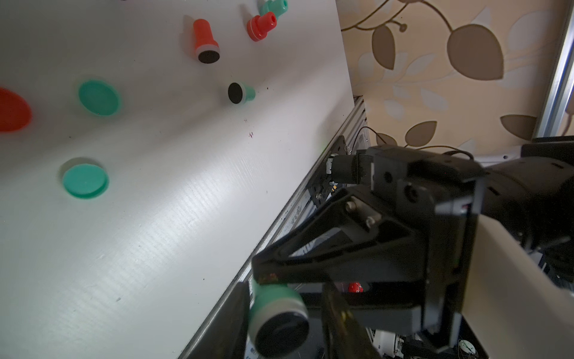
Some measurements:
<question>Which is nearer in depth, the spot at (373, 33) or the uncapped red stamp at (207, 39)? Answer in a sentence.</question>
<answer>The nearer one is the uncapped red stamp at (207, 39).</answer>
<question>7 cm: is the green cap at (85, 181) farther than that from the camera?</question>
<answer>yep</answer>
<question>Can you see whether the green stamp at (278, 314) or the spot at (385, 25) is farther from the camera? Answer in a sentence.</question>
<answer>My answer is the spot at (385, 25).</answer>
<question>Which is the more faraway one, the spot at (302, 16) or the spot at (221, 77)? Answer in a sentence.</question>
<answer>The spot at (302, 16) is further.</answer>
